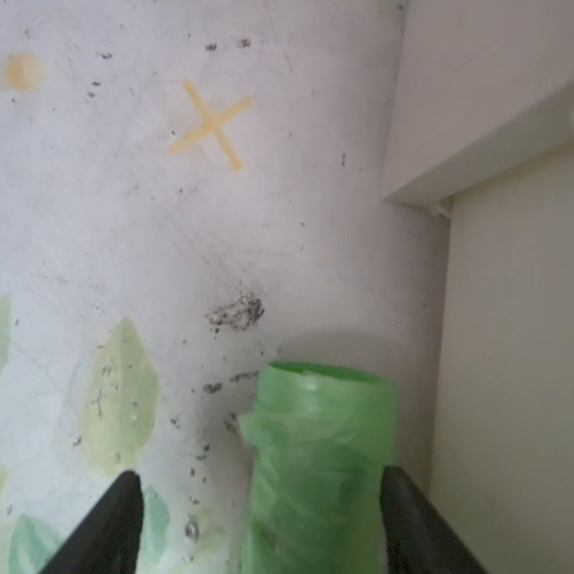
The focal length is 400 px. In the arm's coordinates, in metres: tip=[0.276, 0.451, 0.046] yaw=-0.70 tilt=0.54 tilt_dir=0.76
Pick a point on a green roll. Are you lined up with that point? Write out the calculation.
Green roll: at (287, 555)
Where the gripper would land: (261, 484)
Error right in the picture: about 0.006 m
Error up in the picture: about -0.015 m
Picture right, in the arm's axes = (cos(yaw), sin(yaw)) = (cos(-0.70), sin(-0.70)) = (0.765, -0.644)
Picture up, in the arm's axes = (-sin(yaw), cos(yaw)) = (0.644, 0.765)
Move = error right * picture right + error up * picture up = 0.006 * (0.765, -0.644) + (-0.015) * (0.644, 0.765) = (-0.005, -0.015) m
New position = tip + move = (0.276, 0.451) + (-0.005, -0.015) = (0.271, 0.436) m
Length of the move = sqrt((-0.005)^2 + (-0.015)^2) = 0.016 m
Lined up (within 0.02 m)? 0.016 < 0.02, so yes
